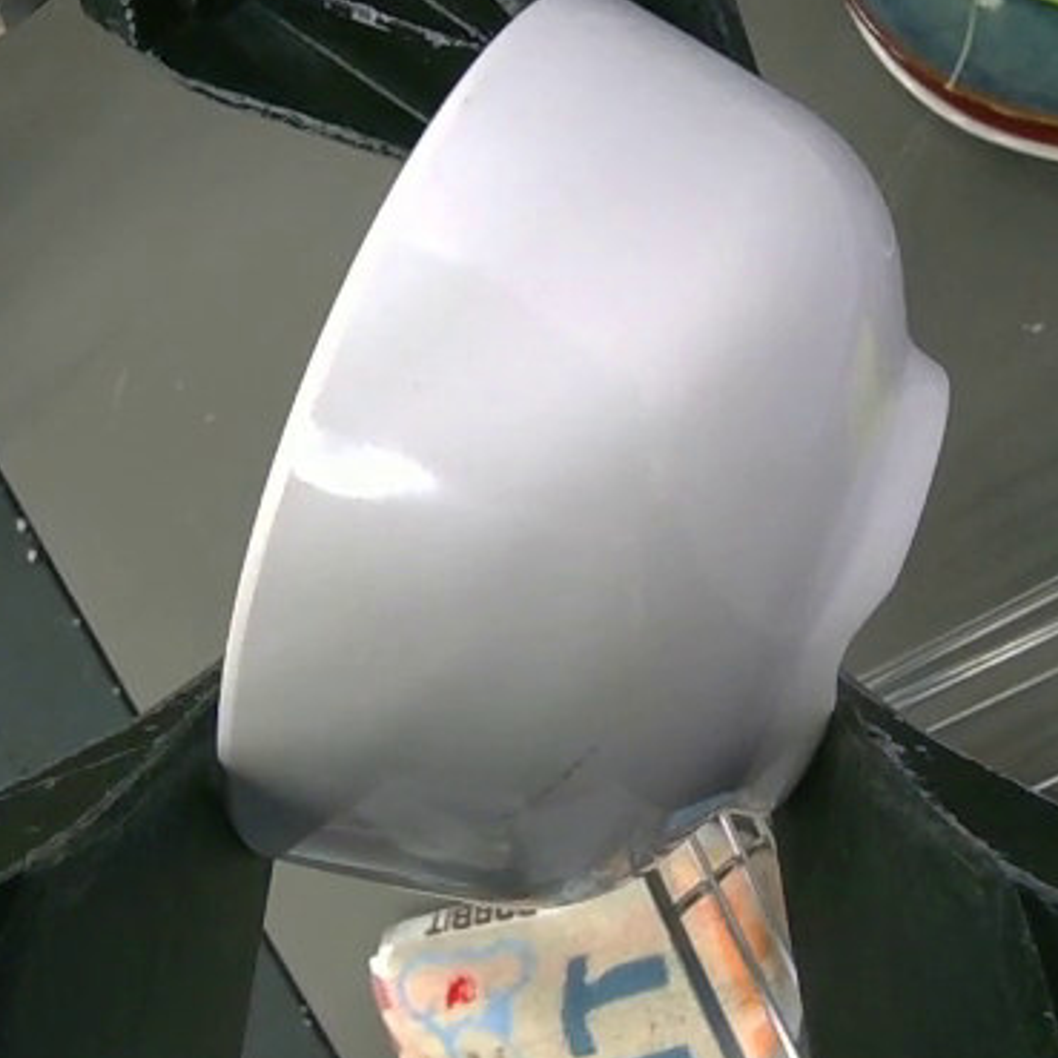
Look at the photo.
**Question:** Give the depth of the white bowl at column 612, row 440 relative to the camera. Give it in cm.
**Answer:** Around 9.1 cm.

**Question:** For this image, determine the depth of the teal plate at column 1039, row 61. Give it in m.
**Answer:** It's about 0.360 m away.

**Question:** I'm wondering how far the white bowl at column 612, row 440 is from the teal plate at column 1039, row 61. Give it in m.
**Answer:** Best guess: 0.338 m.

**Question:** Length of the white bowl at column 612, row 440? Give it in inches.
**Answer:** Best guess, 3.4 in.

